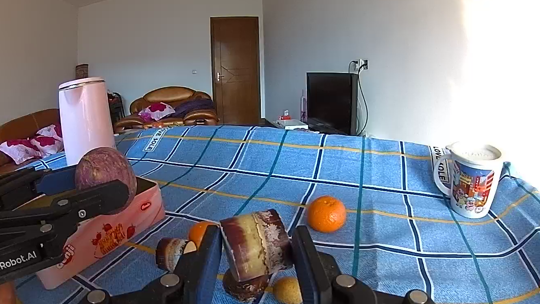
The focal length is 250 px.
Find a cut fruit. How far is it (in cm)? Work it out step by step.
Position in the image: (257, 243)
Edges: (225, 252), (288, 237)
Span in the image = √((288 - 225)² + (252 - 237)²) = 65 px
True span ≈ 2.9 cm
Distance = focal length × true span / span in the image = 250 × 2.9 / 65 = 11.2 cm
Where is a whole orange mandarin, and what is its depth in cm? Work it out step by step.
Position in the image: (325, 213)
Edges: (307, 214), (346, 214)
Span in the image = 346 - 307 = 39 px
True span ≈ 4.6 cm
Distance = focal length × true span / span in the image = 250 × 4.6 / 39 = 29.5 cm
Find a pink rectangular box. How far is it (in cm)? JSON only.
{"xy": [99, 235], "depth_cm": 23.3}
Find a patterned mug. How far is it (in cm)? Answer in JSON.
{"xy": [465, 189], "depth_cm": 26.2}
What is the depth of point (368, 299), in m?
0.07
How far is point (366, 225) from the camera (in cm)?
28.4
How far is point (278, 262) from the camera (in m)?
0.11
